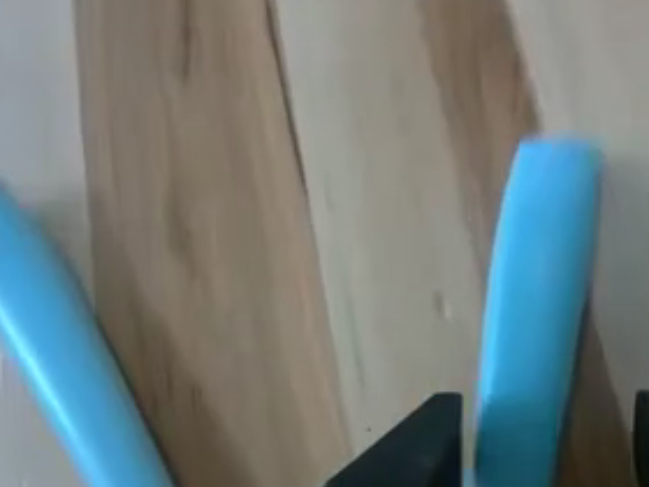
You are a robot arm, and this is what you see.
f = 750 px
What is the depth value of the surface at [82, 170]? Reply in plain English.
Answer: About 163 mm from the camera.
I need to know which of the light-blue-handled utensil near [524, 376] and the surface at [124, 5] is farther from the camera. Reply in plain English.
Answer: It would be the surface at [124, 5].
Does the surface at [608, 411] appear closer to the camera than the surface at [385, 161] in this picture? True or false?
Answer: True.
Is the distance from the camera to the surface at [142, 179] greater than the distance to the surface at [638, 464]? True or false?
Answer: True.
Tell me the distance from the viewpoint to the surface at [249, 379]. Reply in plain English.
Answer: Around 137 mm.
